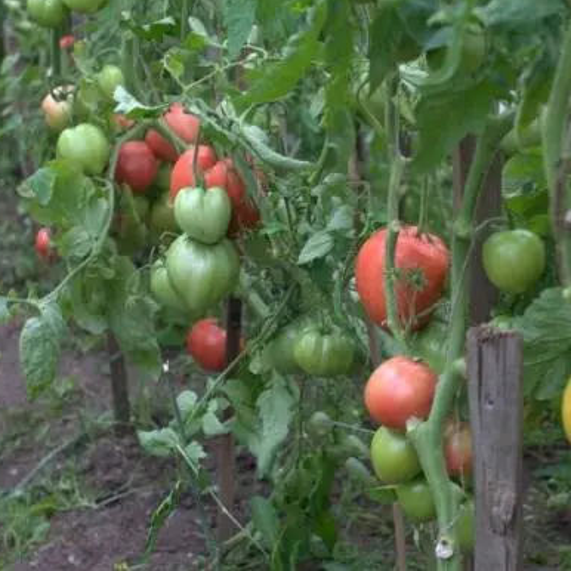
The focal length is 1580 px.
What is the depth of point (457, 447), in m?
1.62
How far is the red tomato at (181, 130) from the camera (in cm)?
232.8
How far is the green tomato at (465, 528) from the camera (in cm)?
163.1
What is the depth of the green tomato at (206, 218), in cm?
196.6
